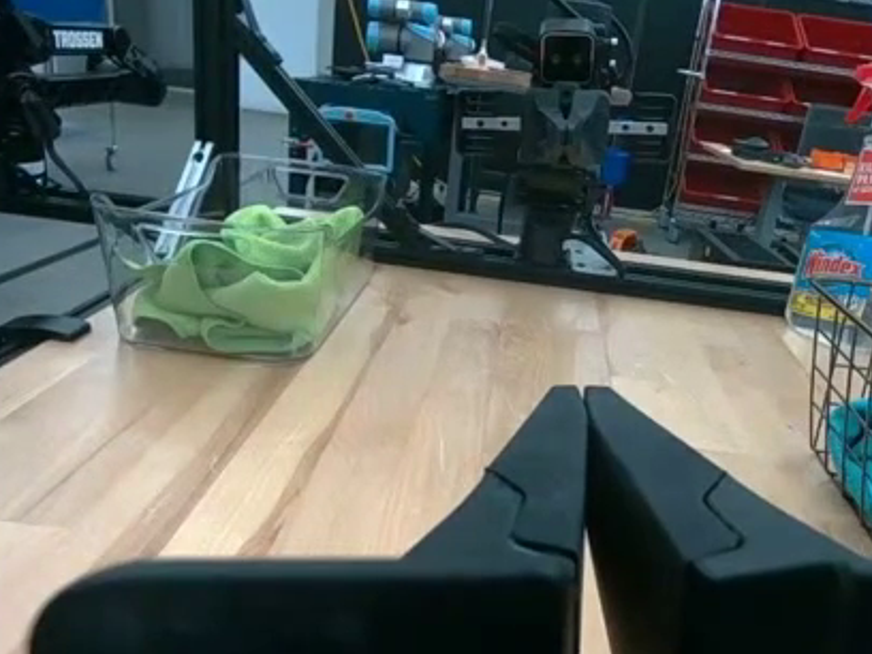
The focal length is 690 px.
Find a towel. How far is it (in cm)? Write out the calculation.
Pixel: (242, 293)
Endpoints: (144, 279), (340, 279)
Size in pixels = 340 - 144 = 196 px
Actual size ~ 13.9 cm
Depth = focal length * actual size / size in pixels = 690 * 13.9 / 196 = 48.9 cm
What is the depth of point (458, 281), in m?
0.74
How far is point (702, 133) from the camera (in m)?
3.86
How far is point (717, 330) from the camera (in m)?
0.70
